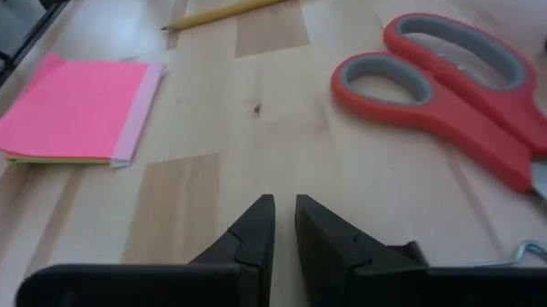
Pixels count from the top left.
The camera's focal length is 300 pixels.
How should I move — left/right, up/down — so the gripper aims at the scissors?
Right 3.1 in and up 1.1 in

